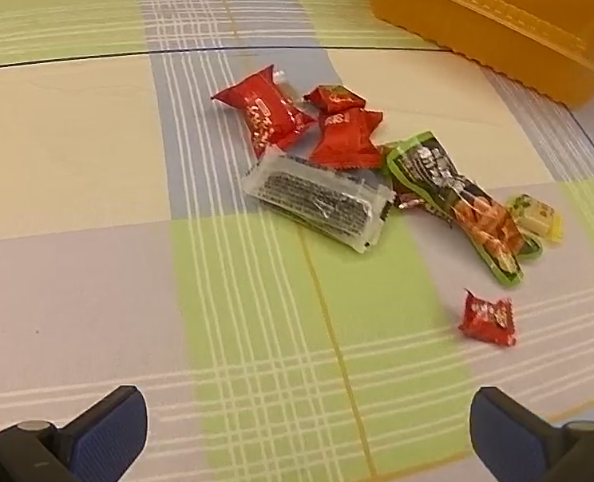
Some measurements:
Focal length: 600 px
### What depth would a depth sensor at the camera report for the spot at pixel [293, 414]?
292 millimetres

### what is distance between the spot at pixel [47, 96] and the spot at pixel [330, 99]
206 millimetres

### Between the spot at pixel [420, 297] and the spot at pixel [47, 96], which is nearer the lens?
the spot at pixel [420, 297]

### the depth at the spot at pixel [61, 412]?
269 millimetres

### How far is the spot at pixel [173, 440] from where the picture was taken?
272 millimetres

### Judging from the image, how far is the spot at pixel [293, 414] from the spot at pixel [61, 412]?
117 millimetres

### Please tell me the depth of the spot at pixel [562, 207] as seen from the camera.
425 millimetres

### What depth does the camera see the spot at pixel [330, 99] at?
410 millimetres

